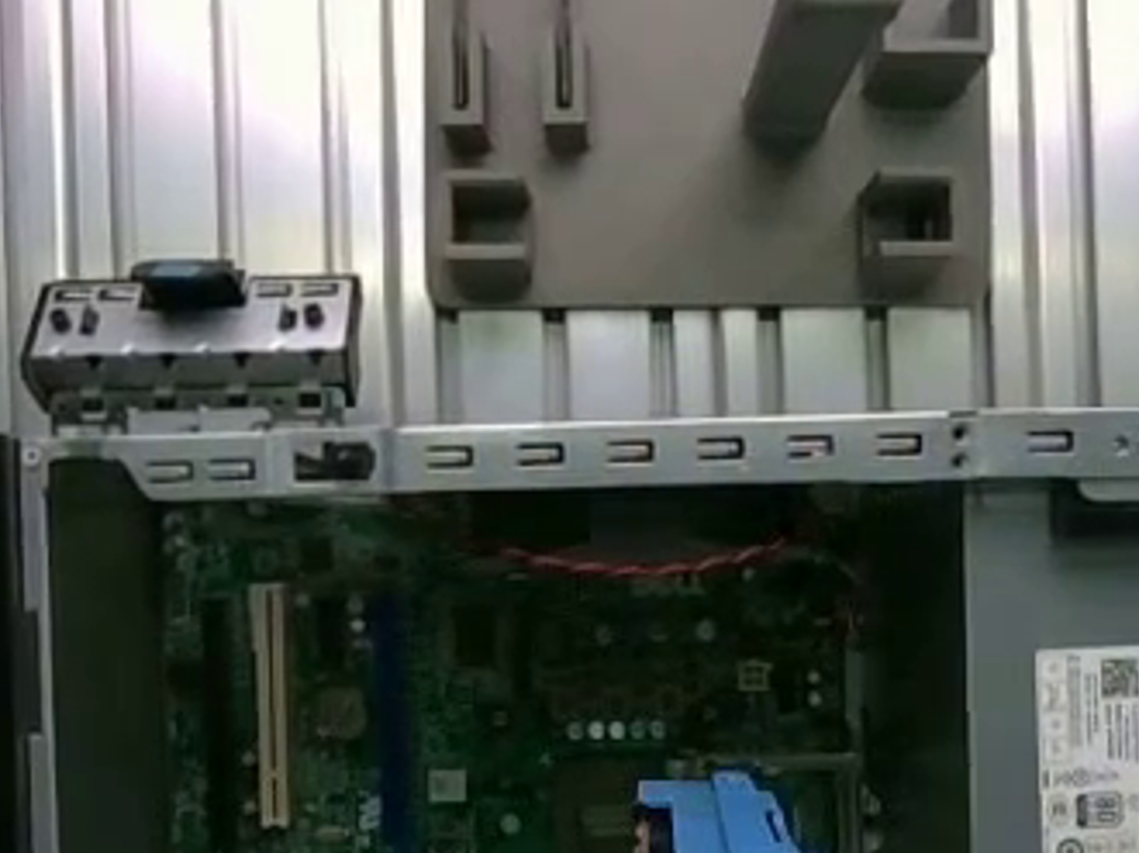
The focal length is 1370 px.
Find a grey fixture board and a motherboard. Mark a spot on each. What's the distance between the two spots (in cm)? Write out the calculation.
Grey fixture board: pixel (612, 215), depth ≈ 49.8 cm
Motherboard: pixel (426, 709), depth ≈ 48.8 cm
Offset across the image ≈ 19.1 cm
Depth offset = 49.8 − 48.8 = 1.0 cm
Distance = √(offset across the image² + depth offset²) = √(19.1² + 1.0²) = 19.1 cm
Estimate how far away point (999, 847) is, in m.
0.353
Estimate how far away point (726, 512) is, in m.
0.478
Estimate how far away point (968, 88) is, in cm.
50.0
